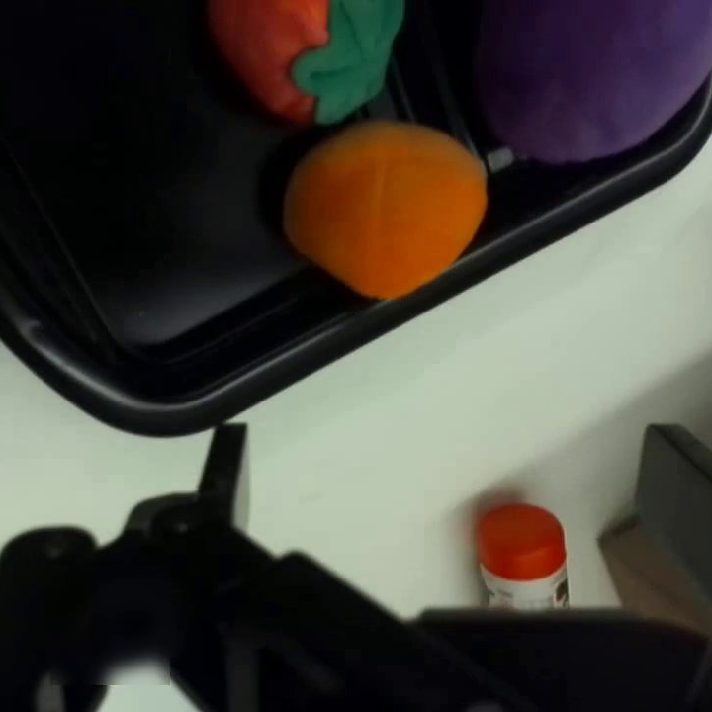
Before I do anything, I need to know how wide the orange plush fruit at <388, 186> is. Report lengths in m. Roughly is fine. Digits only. 0.05
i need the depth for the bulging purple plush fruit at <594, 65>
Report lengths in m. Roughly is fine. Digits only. 0.20
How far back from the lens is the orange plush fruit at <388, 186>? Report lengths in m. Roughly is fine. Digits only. 0.20
